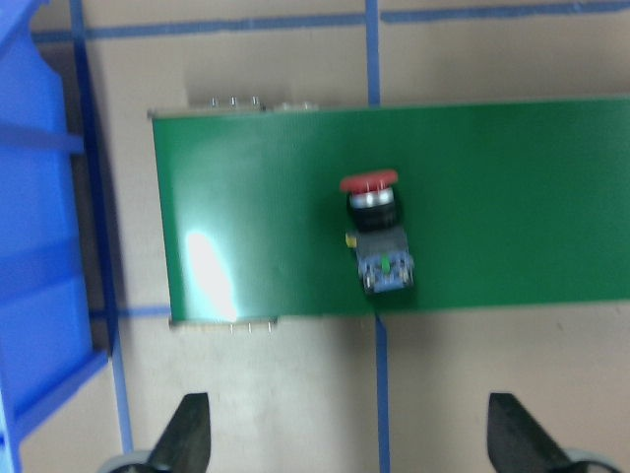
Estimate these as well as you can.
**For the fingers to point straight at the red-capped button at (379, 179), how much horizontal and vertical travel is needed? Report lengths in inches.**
1.1 in right and 3.1 in up

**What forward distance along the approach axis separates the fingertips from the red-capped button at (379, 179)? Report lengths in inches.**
about 6.6 in

